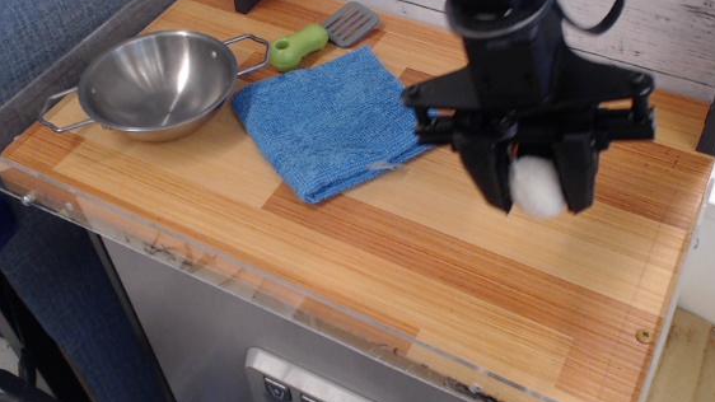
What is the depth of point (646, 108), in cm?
31.1
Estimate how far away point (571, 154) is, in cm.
31.7
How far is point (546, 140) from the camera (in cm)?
32.8
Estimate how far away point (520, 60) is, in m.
0.291
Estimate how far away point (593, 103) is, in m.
0.312
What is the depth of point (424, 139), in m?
0.348
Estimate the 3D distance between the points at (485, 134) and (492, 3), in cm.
7.2
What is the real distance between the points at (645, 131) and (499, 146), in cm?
6.4
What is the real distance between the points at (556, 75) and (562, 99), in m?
0.015
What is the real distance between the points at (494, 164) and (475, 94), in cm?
3.5
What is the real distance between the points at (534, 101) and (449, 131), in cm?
4.8
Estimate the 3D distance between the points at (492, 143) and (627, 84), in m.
0.061
